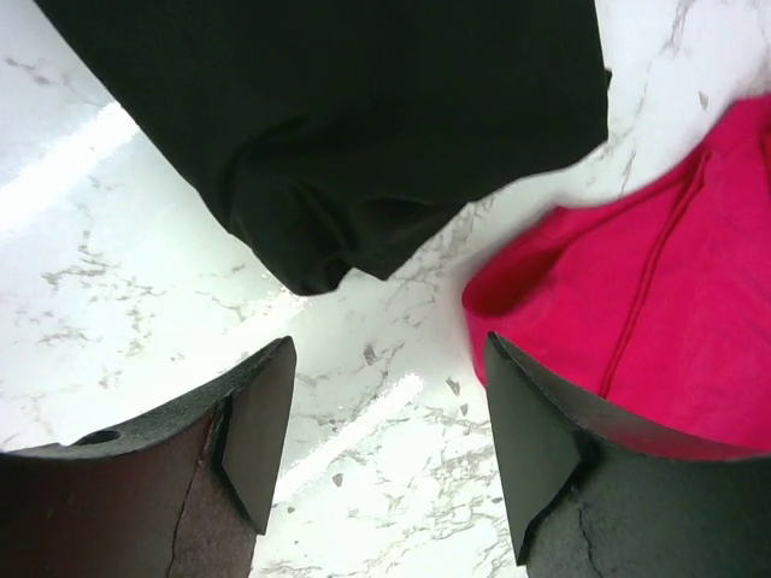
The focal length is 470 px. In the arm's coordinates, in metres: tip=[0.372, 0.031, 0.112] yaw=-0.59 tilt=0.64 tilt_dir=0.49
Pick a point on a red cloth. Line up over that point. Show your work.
Red cloth: pixel (639, 295)
Where the gripper would land: (332, 281)
Offset right in the picture ≈ 0.206 m
Offset up in the picture ≈ -0.036 m
Picture right, in the arm's axes = (cos(yaw), sin(yaw)) = (cos(-0.59), sin(-0.59)) = (0.831, -0.556)
Picture up, in the arm's axes = (-sin(yaw), cos(yaw)) = (0.556, 0.831)
Move = offset right · picture right + offset up · picture up = 0.206 · (0.831, -0.556) + (-0.036) · (0.556, 0.831) = (0.151, -0.144) m
Target = tip + move = (0.372, 0.031) + (0.151, -0.144) = (0.523, -0.113) m
Length of the move = √(0.151² + (-0.144)²) = 0.209 m
Lined up to begin with (within 0.02 m)? 0.209 ≥ 0.02, so no
